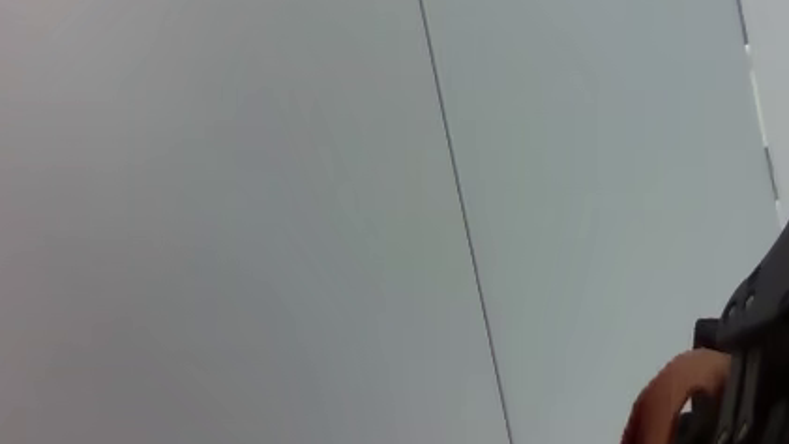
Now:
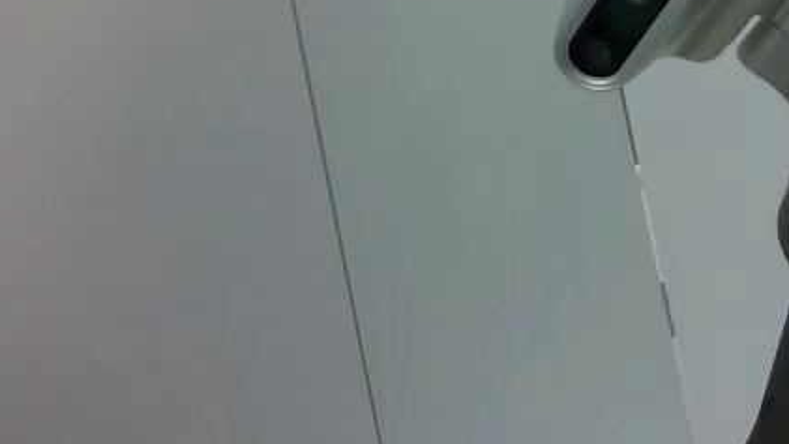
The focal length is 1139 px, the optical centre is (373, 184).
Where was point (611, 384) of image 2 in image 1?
[708, 247]
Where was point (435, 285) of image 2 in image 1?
[527, 145]
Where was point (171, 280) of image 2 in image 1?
[267, 134]
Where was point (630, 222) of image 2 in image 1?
[731, 85]
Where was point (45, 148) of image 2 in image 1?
[144, 6]
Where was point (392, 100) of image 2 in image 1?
out of view
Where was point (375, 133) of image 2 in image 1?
out of view
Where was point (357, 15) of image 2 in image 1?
out of view
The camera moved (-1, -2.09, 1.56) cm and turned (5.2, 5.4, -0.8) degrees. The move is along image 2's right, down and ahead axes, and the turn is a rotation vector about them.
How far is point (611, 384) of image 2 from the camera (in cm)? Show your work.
Match in image 1: (708, 247)
Lens distortion: small
Without the rotation = (708, 247) rotated by (-5.2, -5.4, 0.8) degrees = (595, 353)
Parallax in y = 353 - 384 = -31 px
Pixels from centre = 353 - 184 = 169 px
Depth = (focal length * move down - pixels from centre * move ahead) / parallax = (1139 * (-2.09) - 169 * 1.56) / (-31) = (-2380.51 - 263.64) / (-31) = -2644.15 / (-31) = 85.3 cm
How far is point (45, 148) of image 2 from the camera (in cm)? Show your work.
Match in image 1: (144, 6)
Lens distortion: small
Without the rotation = (144, 6) rotated by (-5.2, -5.4, 0.8) degrees = (35, 104)
Parallax in y = 104 - 148 = -44 px
Pixels from centre = 104 - 184 = -80 px
Depth = (focal length * move down - pixels from centre * move ahead) / parallax = (1139 * (-2.09) - (-80) * 1.56) / (-44) = (-2380.51 - (-124.8)) / (-44) = -2255.71 / (-44) = 51.3 cm
